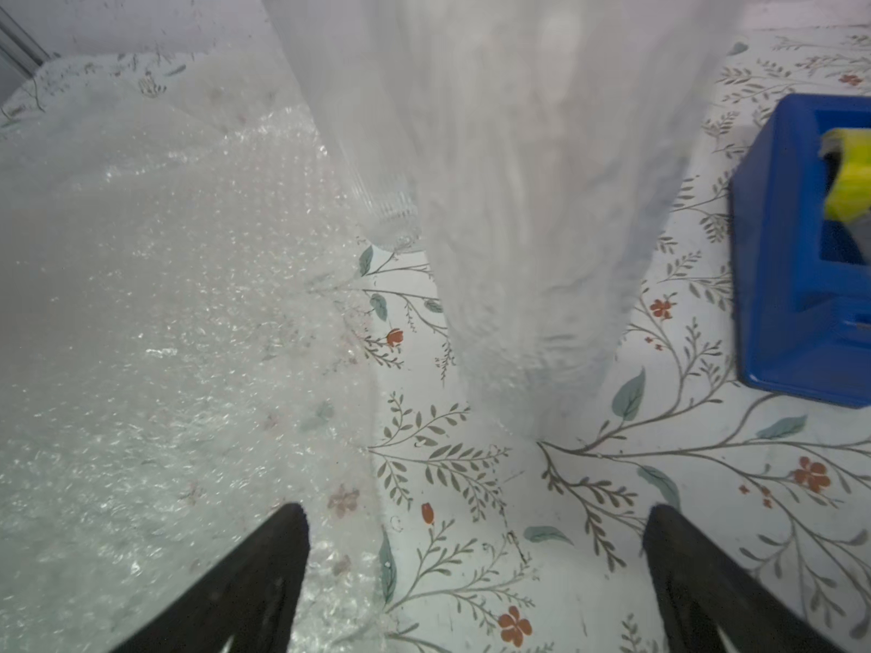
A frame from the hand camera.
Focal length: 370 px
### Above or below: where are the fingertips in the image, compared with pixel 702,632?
The fingertips appear above pixel 702,632 in the image.

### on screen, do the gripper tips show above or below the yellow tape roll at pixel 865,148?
In the camera image, the gripper tips are below the yellow tape roll at pixel 865,148.

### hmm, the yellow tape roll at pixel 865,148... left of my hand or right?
Right, no doubt.

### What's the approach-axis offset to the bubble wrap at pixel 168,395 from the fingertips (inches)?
5.2 in ahead.

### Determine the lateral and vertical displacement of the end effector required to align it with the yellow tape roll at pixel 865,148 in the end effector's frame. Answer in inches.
Shift 7.1 in to the right and 3.1 in up.

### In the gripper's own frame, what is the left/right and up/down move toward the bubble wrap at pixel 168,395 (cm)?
The sideways and vertical offset from the gripper's axis to the bubble wrap at pixel 168,395 is 20.9 cm to the left and 6.3 cm down.

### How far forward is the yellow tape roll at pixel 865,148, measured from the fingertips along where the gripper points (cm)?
12.6 cm.

